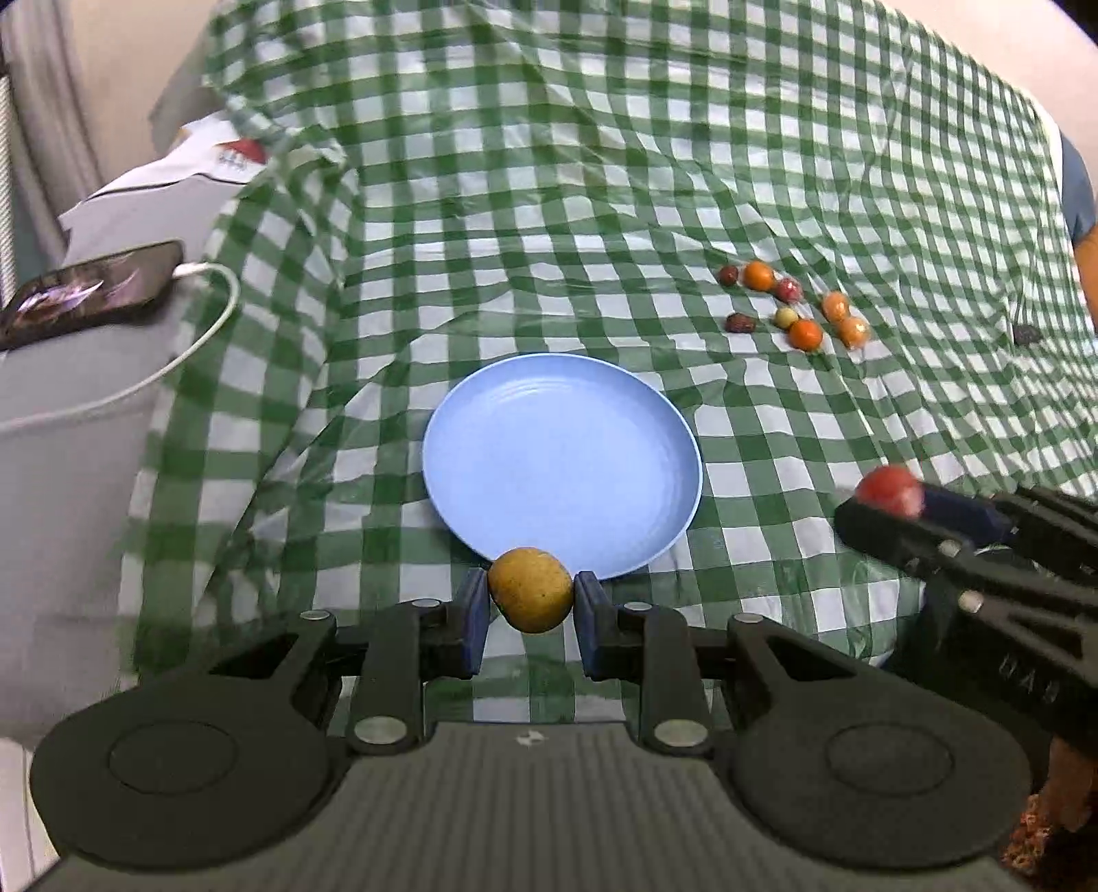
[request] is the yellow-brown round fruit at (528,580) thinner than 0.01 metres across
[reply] nope
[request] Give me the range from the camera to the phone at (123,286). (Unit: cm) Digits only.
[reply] 23.4
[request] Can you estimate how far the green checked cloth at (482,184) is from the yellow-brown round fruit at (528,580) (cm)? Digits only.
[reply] 56.7
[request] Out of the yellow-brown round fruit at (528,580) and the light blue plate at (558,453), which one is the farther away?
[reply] light blue plate
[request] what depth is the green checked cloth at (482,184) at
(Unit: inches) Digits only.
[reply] 22.2
